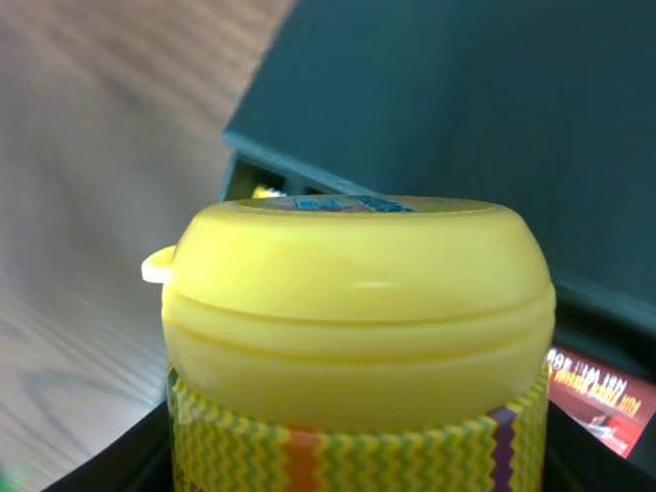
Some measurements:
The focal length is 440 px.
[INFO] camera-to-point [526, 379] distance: 63 mm
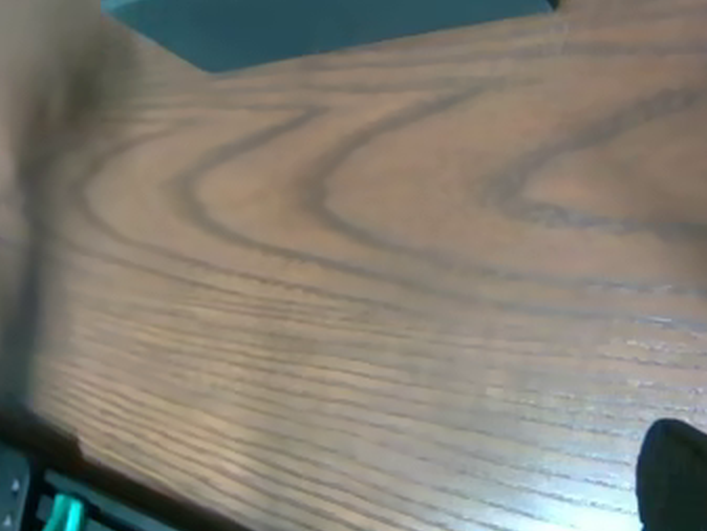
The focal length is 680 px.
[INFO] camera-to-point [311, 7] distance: 290 mm
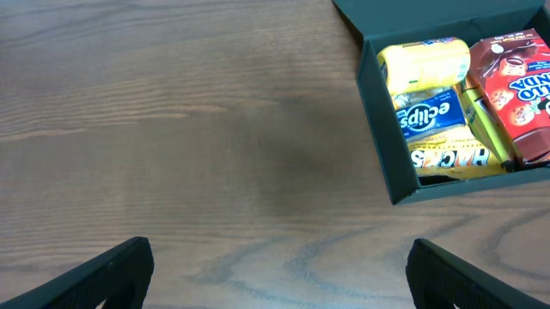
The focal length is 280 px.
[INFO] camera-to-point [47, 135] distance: 428 mm
